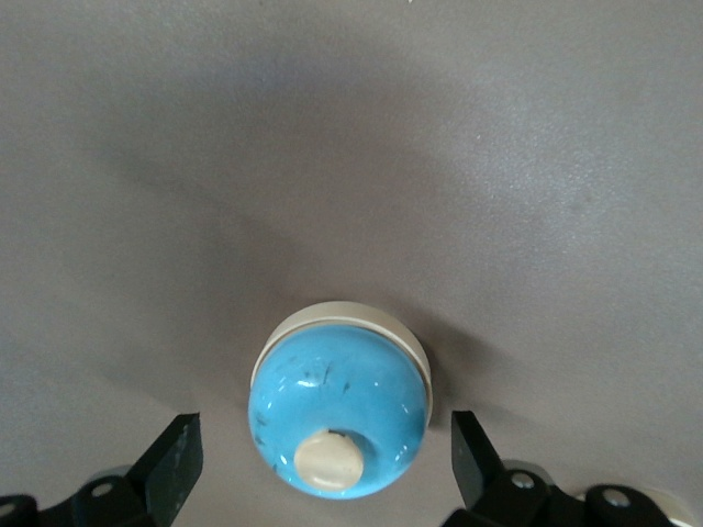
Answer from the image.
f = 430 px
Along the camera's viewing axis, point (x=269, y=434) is 123 millimetres out.
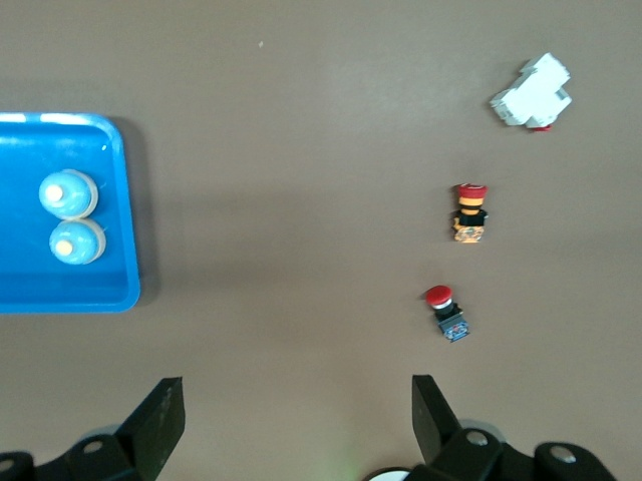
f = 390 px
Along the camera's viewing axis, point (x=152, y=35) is 477 millimetres out.
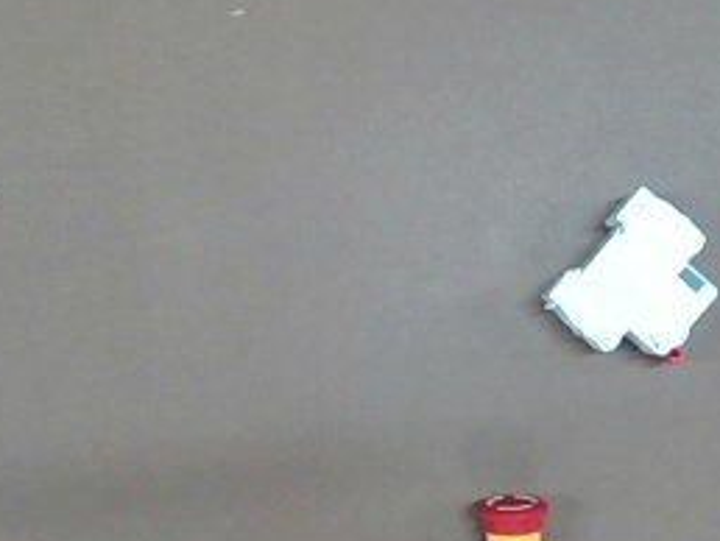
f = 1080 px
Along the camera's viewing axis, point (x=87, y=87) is 600 millimetres out.
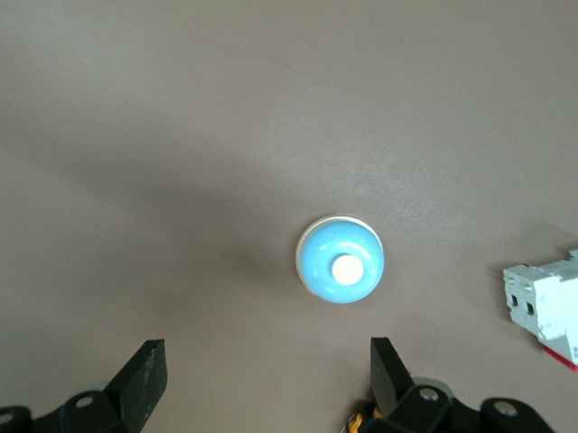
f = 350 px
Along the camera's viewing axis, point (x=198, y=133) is 257 millimetres out.
